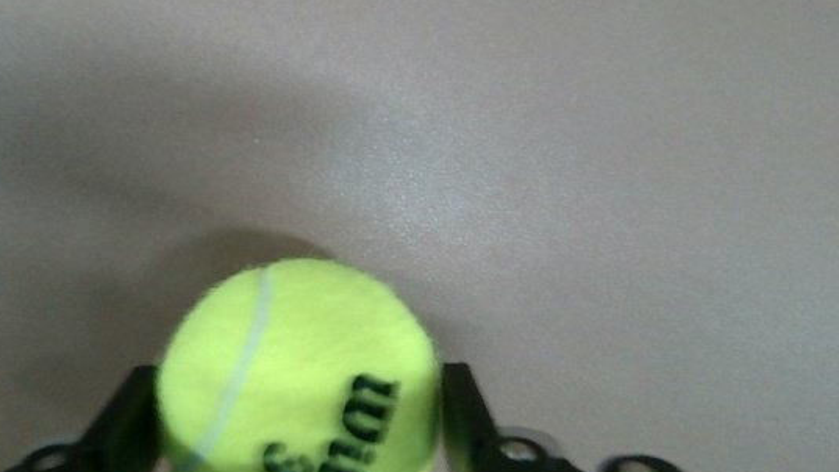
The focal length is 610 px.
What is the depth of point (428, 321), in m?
0.183
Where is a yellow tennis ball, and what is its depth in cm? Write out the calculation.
Location: (299, 374)
Edges: (158, 402), (438, 402)
Span in the image = 438 - 158 = 280 px
Actual span: about 6.2 cm
Distance = focal length * actual span / span in the image = 610 * 6.2 / 280 = 13.5 cm
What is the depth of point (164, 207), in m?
0.173
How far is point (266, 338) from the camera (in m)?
0.131
